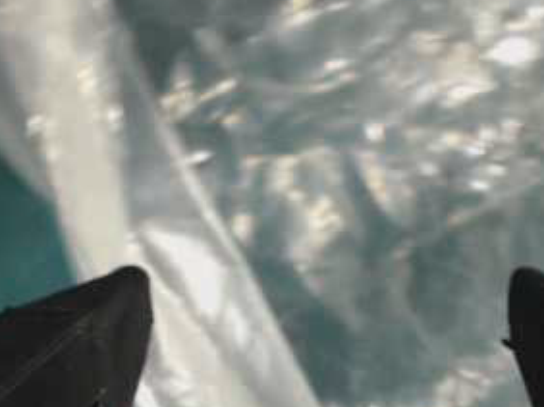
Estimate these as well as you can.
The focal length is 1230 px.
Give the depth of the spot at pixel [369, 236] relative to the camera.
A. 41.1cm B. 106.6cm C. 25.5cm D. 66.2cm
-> C.
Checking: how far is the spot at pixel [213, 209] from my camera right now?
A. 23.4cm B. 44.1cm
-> A.
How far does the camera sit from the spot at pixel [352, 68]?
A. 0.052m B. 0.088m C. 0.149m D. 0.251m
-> D.
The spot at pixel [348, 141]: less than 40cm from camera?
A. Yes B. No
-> A.
